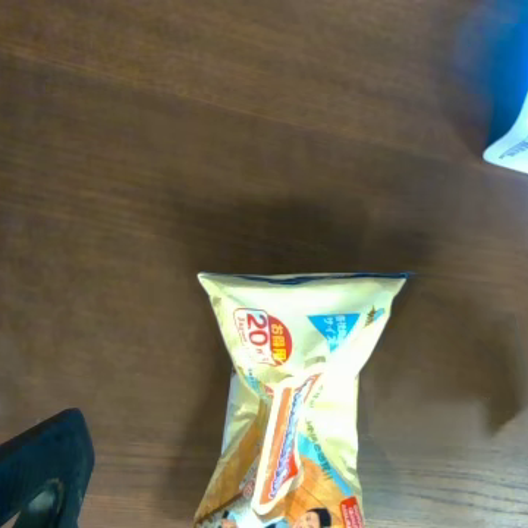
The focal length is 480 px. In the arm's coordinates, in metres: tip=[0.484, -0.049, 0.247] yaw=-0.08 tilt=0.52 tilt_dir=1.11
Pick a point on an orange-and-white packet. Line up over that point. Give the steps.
Orange-and-white packet: at (302, 321)
Going straight down, the gripper lands at: (261, 331)
Error right in the image ≈ 0.024 m
Error up in the image ≈ 0.006 m
Image right, in the arm's axes = (cos(yaw), sin(yaw)) = (cos(-0.08), sin(-0.08)) = (0.997, -0.080)
Image up, in the arm's axes = (-sin(yaw), cos(yaw)) = (0.080, 0.997)
Move = error right × image right + error up × image up = 0.024 × (0.997, -0.080) + 0.006 × (0.080, 0.997) = (0.024, 0.004) m
New position = tip + move = (0.484, -0.049) + (0.024, 0.004) = (0.508, -0.045) m
Length of the move = √(0.024² + 0.004²) = 0.024 m
Lined up already (within 0.02 m)? 0.024 ≥ 0.02, so no
